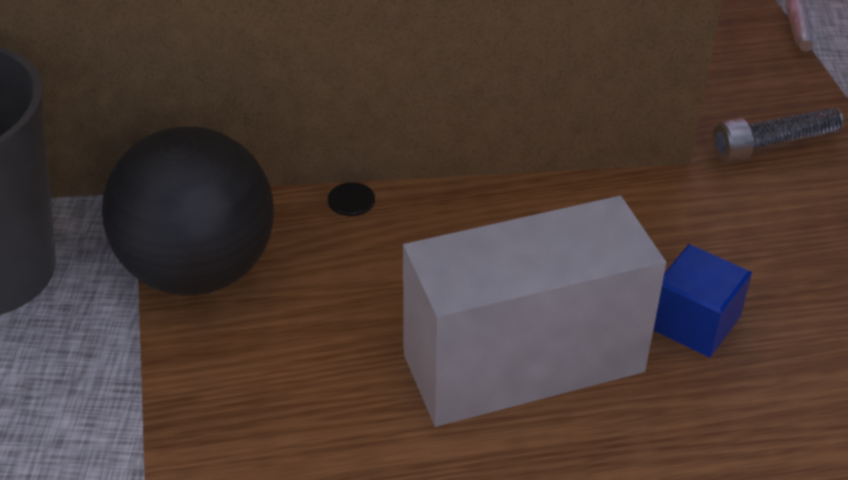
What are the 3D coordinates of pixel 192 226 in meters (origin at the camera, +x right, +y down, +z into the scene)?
(-0.086, -0.005, 0.459)

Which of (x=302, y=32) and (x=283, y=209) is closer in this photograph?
(x=302, y=32)

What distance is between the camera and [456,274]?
43.0cm

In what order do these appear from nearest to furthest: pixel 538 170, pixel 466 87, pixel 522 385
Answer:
1. pixel 522 385
2. pixel 466 87
3. pixel 538 170

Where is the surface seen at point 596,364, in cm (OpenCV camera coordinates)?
(6.4, 4.6, 46.2)

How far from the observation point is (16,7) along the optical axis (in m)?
0.48

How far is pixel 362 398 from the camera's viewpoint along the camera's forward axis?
465 mm

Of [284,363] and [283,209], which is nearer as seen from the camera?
[284,363]

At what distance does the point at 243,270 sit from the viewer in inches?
19.01

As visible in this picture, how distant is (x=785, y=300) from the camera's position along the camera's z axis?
19.82 inches

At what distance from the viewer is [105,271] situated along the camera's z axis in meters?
0.52

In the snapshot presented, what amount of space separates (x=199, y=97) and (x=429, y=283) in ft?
0.50

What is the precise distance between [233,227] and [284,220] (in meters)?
0.07

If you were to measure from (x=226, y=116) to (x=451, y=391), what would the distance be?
163mm

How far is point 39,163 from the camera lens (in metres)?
0.47

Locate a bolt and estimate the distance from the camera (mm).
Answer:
(771,132), 563 mm

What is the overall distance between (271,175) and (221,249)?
89mm

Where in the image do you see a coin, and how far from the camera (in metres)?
(351,199), 0.544 metres

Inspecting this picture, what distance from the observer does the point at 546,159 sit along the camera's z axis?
55.7 centimetres
